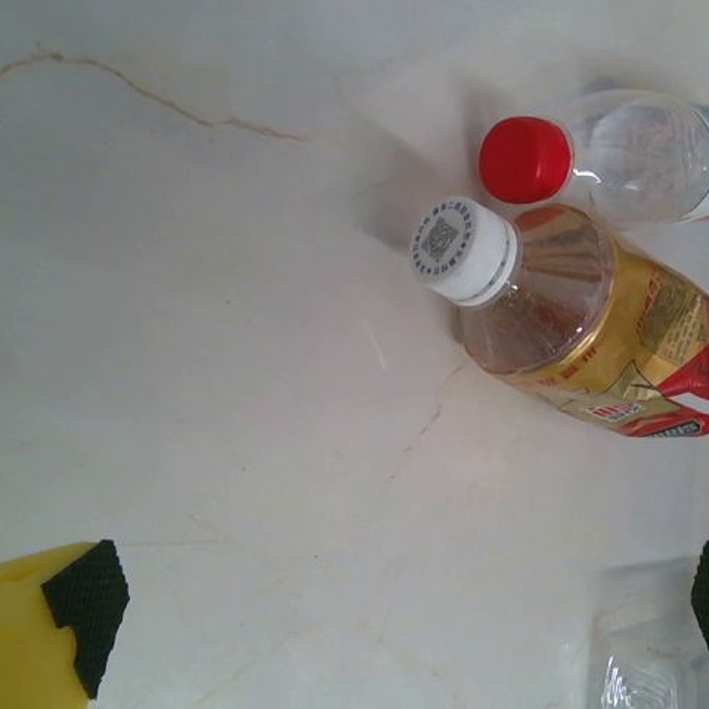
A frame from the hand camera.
Prompt: From what the wrist cam shows, up or down to be dead-on the red-capped bottle near (653, 149)?
Response: Up.

Prompt: Before grasping the white cap near (464, 248), does the gripper need to go left? Yes or no?
Response: No.

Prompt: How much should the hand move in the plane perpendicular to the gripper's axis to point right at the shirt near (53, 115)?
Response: I can't tell, because I don't see any shirt.

